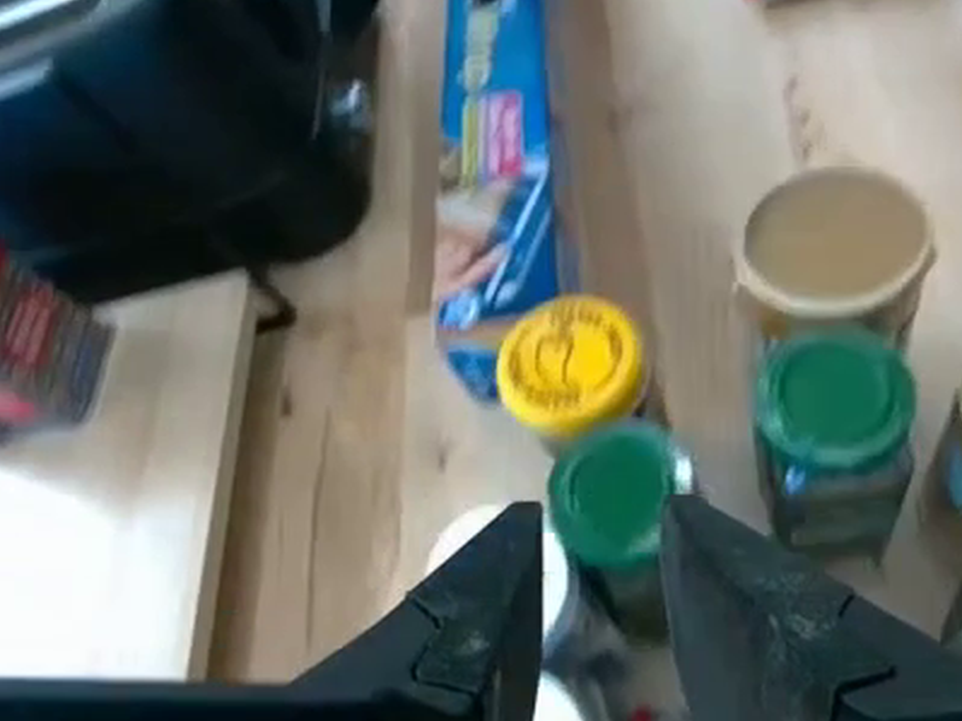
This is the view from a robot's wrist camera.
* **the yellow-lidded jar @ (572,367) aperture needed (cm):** 4.9
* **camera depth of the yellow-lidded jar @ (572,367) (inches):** 10.0
